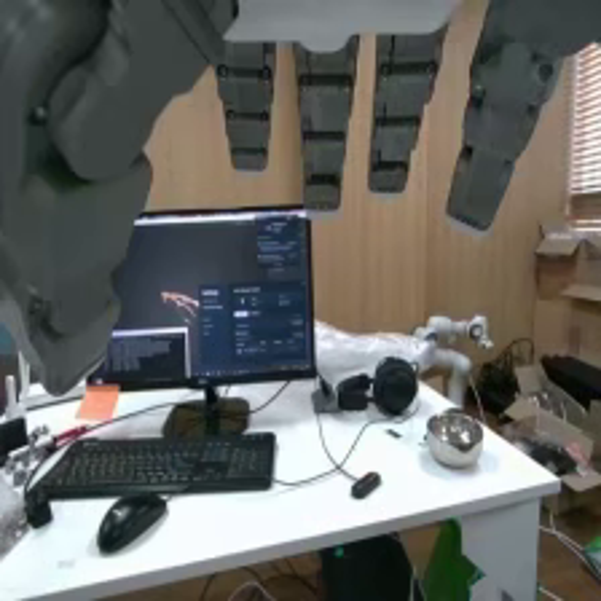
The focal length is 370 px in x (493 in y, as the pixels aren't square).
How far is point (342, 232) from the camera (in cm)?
250.6
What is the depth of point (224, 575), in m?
1.55
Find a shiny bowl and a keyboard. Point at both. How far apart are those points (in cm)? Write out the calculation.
Shiny bowl: at (454, 435), depth ≈ 74.0 cm
Keyboard: at (89, 468), depth ≈ 73.1 cm
Difference across the image ≈ 73.5 cm
Depth difference = 74.0 - 73.1 = 0.9 cm
Total distance = sqrt(difference across the image^2 + depth difference^2) = sqrt(73.5^2 + 0.9^2) = 73.5 cm
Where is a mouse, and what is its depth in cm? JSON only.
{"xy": [127, 519], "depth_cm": 56.9}
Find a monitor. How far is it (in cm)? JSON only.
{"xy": [224, 296], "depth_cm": 90.5}
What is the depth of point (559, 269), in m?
3.02
